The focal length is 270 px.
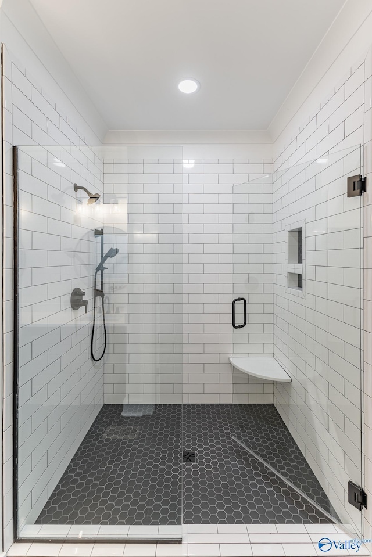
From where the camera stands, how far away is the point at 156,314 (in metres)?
1.41

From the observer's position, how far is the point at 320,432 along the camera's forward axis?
1.57 metres

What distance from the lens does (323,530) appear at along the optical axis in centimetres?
137

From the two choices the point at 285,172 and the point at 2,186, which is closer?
the point at 2,186

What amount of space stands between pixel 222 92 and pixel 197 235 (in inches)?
46.8

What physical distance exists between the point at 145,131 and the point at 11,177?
65.1 inches

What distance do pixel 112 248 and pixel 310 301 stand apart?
121 cm

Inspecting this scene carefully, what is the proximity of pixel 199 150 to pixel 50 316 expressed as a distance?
210 cm

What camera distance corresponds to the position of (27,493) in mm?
1349

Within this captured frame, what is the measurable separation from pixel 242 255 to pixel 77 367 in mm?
1353

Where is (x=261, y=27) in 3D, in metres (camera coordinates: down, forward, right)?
(-1.34, 1.46, 0.40)

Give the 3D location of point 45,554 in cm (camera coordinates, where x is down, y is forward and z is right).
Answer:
(127, 125, -65)

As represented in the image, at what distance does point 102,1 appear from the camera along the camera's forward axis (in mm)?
1313

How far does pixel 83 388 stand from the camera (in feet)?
4.85

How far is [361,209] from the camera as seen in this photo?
1285 millimetres

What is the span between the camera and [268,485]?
1.68m

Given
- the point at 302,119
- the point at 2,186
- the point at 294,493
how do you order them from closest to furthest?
the point at 2,186 → the point at 294,493 → the point at 302,119

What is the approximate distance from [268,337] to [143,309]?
3.66 feet

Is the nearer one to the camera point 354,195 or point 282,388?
point 354,195

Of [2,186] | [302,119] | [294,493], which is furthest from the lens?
[302,119]

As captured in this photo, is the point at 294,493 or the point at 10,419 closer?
the point at 10,419

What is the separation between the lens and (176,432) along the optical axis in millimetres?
1434

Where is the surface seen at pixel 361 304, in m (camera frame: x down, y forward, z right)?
(0.12, 1.29, 0.83)
